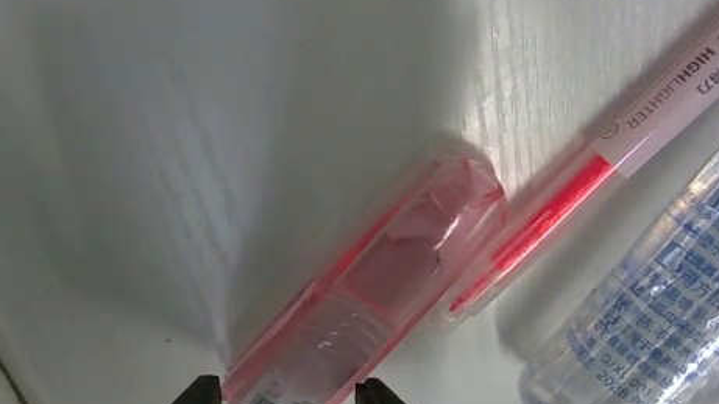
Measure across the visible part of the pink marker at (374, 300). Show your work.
Actual size: about 2.3 cm
Edge pixels: (336, 263), (407, 332)
Apparent size = sqrt((407 - 336)^2 + (332 - 263)^2) = 99 px
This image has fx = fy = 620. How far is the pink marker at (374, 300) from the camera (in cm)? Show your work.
Distance = focal length * actual size / apparent size = 620 * 2.3 / 99 = 14.4 cm
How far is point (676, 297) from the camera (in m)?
0.115
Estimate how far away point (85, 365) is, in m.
0.166
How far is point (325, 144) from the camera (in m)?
0.127
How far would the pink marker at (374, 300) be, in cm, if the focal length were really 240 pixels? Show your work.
Distance = focal length * actual size / apparent size = 240 * 2.3 / 99 = 5.6 cm
